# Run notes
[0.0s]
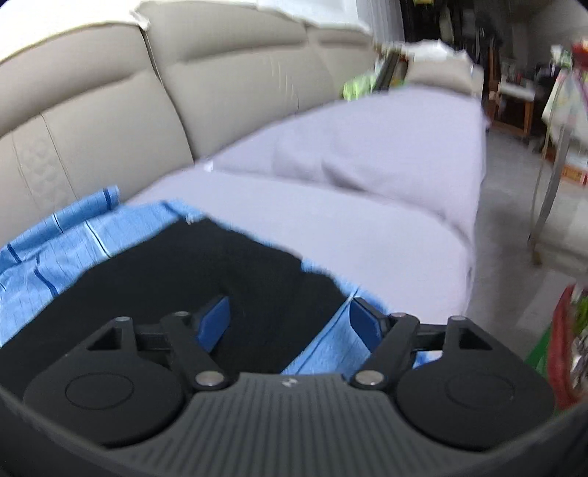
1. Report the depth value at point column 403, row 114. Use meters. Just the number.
0.671
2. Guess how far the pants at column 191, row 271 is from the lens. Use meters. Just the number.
0.221
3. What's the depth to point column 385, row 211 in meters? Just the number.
0.326
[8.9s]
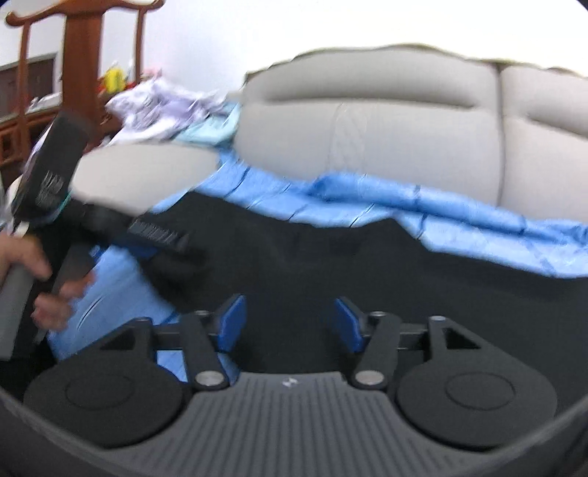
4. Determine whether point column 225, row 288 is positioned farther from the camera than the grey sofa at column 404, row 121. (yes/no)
No
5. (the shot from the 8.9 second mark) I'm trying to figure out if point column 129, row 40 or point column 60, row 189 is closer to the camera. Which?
point column 60, row 189
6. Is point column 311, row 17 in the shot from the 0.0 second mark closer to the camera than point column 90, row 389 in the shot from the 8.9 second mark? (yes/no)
No
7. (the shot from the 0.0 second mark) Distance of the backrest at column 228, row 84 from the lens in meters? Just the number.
0.644
